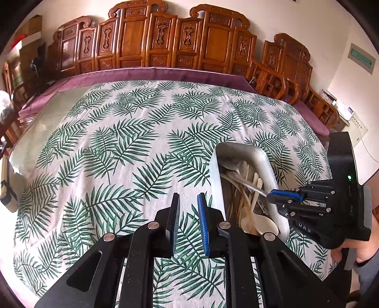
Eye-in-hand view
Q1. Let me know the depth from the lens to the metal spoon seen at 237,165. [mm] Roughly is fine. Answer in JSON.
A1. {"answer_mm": 303}

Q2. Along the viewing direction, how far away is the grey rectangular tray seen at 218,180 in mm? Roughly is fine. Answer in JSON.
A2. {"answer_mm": 232}

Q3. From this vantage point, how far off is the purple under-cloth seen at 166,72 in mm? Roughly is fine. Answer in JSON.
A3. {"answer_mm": 906}

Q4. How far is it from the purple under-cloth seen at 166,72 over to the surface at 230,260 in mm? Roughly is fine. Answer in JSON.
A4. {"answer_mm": 1110}

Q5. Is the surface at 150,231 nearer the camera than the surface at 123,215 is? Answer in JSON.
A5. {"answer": true}

